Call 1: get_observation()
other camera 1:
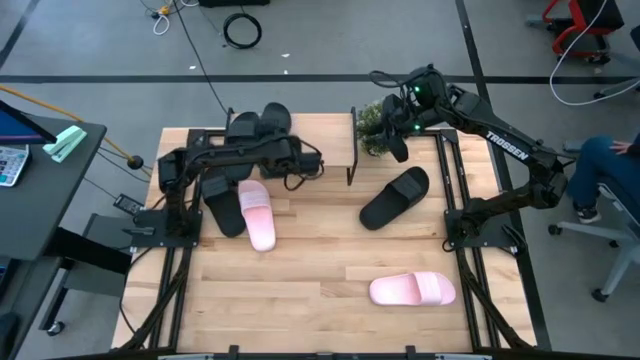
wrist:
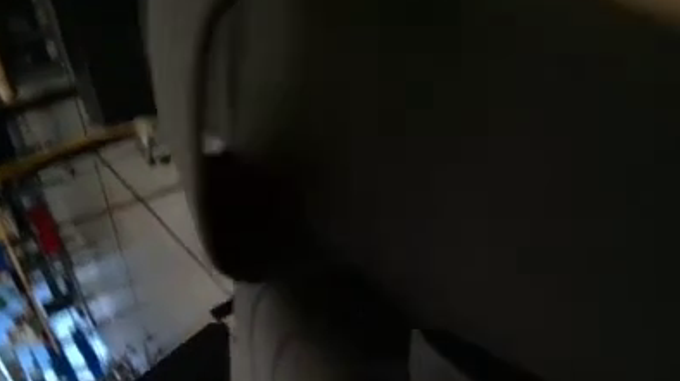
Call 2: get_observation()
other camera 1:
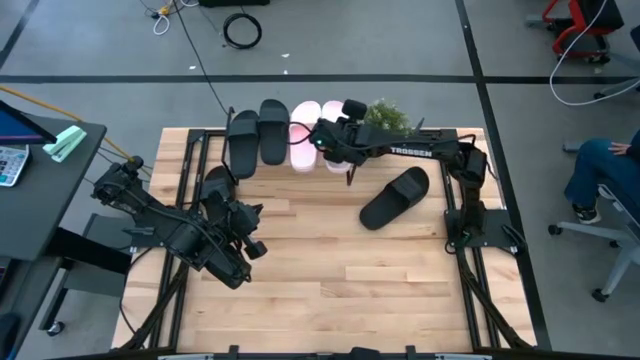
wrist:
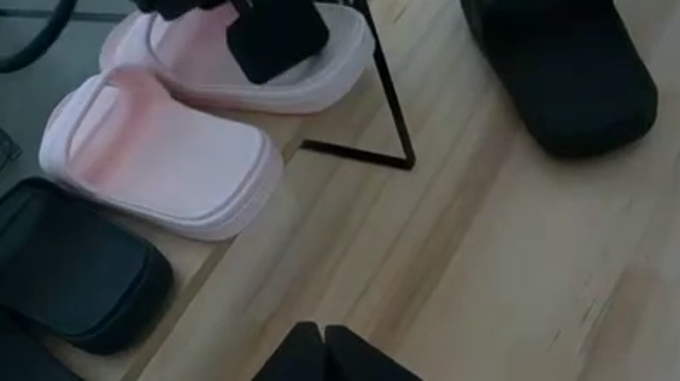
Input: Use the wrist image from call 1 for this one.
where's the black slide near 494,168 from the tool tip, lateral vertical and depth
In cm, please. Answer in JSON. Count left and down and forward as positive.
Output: {"left_cm": -3.3, "down_cm": -3.5, "forward_cm": 1.1}
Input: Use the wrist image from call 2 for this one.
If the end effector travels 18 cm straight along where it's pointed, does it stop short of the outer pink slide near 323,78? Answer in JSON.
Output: {"result": true}
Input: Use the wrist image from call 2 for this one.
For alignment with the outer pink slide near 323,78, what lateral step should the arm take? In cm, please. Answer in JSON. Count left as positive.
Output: {"left_cm": -2.2}
